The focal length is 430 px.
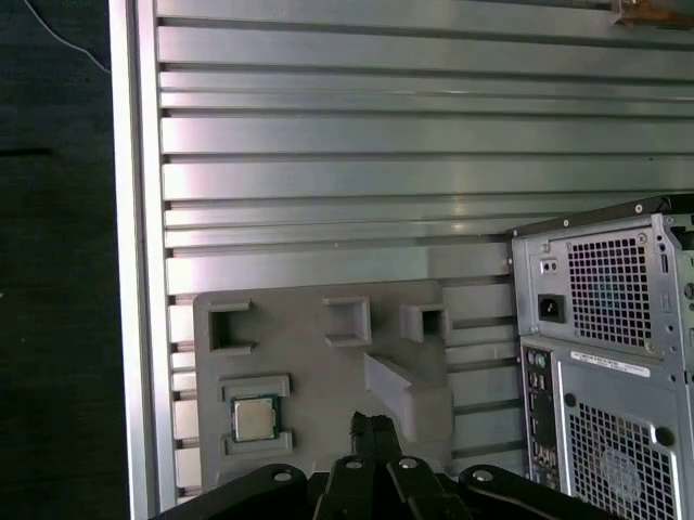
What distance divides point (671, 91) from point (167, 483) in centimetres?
62.7

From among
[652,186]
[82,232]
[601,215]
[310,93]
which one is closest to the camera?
[601,215]

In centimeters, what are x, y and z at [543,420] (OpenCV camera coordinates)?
(17.1, 13.5, 37.0)

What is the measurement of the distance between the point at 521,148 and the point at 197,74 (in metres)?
0.309

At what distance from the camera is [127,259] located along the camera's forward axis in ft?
1.153

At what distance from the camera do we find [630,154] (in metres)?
0.443

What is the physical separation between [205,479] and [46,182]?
1.101 meters

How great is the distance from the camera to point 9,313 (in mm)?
1089

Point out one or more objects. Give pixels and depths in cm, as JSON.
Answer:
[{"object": "tray", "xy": [316, 369], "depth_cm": 36.9}, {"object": "cpu", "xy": [255, 418], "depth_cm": 34.4}]

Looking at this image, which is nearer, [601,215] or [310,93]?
[601,215]

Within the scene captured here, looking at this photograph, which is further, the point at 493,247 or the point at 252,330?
the point at 493,247

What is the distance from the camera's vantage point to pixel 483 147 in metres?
0.413

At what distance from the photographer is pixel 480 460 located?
39.9 centimetres

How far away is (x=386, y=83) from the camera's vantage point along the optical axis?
15.67 inches

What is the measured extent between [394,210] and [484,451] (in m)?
0.241

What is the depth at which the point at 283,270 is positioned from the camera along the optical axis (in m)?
0.373

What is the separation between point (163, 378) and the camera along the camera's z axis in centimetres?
35.2

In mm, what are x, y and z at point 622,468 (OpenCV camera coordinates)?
(188, 139, 290)
